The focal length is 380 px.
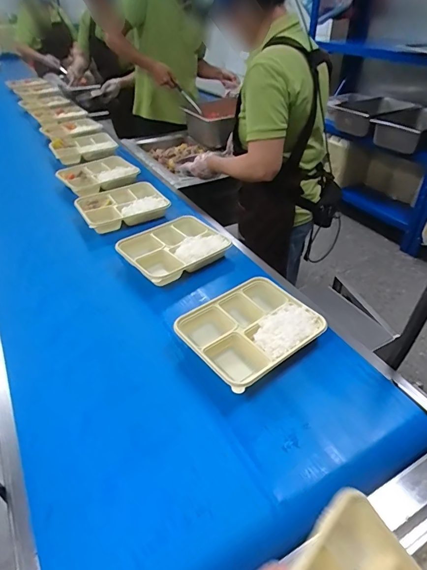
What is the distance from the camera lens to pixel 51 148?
4.927 ft

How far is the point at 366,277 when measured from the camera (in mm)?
2192

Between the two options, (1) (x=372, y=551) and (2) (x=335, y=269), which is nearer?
(1) (x=372, y=551)

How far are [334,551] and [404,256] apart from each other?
2148mm

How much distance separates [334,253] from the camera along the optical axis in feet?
7.39

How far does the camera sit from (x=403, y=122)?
217.9cm

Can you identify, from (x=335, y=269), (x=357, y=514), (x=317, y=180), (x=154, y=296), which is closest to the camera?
(x=357, y=514)

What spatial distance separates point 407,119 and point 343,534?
234.4 cm

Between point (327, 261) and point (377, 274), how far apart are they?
0.29 meters

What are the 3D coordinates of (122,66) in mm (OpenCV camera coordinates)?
(-484, -1165, 2036)

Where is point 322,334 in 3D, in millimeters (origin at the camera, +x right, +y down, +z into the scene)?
(212, 97, 739)

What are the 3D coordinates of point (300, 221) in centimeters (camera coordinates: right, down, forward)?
(26.7, -19.5, 117.4)

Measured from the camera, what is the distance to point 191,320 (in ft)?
2.49

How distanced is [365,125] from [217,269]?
1.91 meters

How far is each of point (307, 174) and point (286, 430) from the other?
2.507 feet

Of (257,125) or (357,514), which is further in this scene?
(257,125)

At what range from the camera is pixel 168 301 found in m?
0.86

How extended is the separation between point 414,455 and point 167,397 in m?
0.41

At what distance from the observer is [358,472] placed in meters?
0.58

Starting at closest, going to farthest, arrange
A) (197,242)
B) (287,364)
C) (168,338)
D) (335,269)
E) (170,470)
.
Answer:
(170,470), (287,364), (168,338), (197,242), (335,269)

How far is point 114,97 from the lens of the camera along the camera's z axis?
2061mm

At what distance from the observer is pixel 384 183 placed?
8.221 ft

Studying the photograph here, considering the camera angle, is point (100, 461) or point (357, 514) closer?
point (357, 514)
